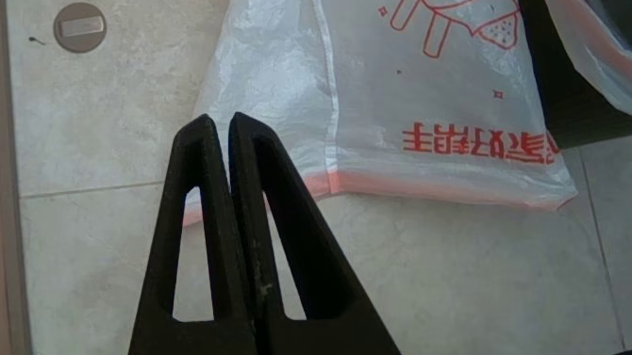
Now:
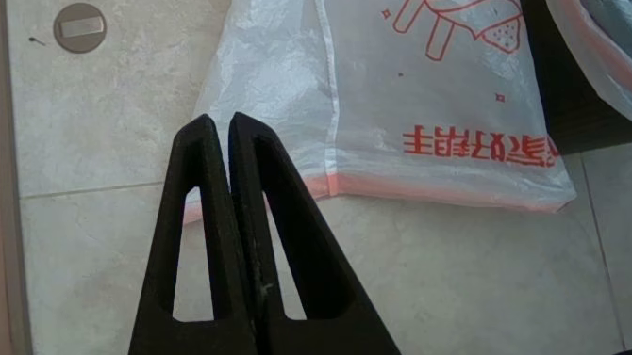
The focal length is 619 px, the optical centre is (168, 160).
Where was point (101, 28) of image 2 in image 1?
[101, 28]
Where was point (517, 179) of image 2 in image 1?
[517, 176]
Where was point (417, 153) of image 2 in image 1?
[417, 150]
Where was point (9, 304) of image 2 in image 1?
[9, 304]
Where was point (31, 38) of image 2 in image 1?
[31, 37]
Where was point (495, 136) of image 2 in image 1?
[494, 133]
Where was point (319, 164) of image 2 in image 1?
[319, 162]
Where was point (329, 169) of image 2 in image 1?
[330, 168]
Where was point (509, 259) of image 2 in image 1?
[509, 258]
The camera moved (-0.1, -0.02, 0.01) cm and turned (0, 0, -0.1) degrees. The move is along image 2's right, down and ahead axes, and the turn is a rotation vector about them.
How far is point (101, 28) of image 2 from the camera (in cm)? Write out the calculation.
Same point in image 1: (101, 28)
Lens distortion: small
Without the rotation = (101, 28) rotated by (0, 0, 0.1) degrees = (101, 28)
Shift in x = 101 − 101 = 0 px, too small to triangulate
Estimated depth ≈ 69.8 cm
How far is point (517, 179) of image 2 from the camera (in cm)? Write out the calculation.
Same point in image 1: (517, 176)
Lens distortion: small
Without the rotation = (517, 176) rotated by (0, 0, 0.1) degrees = (517, 177)
Shift in y = 177 − 179 = -2 px, too small to triangulate
Estimated depth ≈ 53.4 cm
